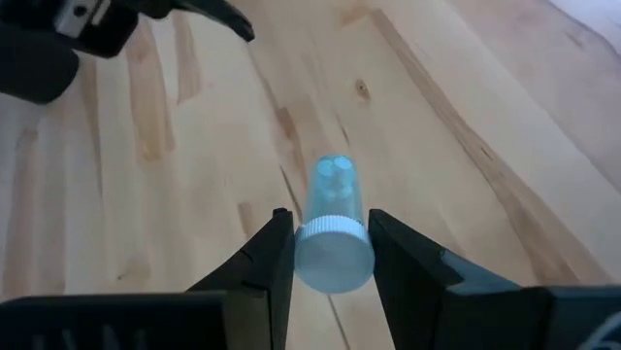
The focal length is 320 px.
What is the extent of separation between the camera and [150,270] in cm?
25.2

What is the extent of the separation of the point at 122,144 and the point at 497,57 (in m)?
0.336

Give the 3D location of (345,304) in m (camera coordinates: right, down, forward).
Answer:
(0.023, 0.082, 0.197)

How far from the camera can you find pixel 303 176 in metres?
0.238

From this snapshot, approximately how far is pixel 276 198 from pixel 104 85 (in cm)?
27.1

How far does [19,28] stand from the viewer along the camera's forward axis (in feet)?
0.462

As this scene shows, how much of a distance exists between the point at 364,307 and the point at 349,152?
105 mm

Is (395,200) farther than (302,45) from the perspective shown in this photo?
No

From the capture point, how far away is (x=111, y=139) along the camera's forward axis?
12.72 inches

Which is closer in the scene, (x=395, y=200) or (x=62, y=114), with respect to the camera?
(x=395, y=200)

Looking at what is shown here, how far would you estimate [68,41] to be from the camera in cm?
15.5

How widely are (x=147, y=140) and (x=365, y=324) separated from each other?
253 mm

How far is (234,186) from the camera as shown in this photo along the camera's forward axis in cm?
25.4

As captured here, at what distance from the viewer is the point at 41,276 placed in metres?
0.288

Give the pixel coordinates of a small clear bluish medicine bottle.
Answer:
(334,194)

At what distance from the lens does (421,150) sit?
0.707 feet

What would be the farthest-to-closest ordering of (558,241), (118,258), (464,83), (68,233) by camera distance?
(68,233), (118,258), (464,83), (558,241)

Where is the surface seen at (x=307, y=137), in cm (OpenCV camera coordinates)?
(-0.2, -2.7, 24.8)
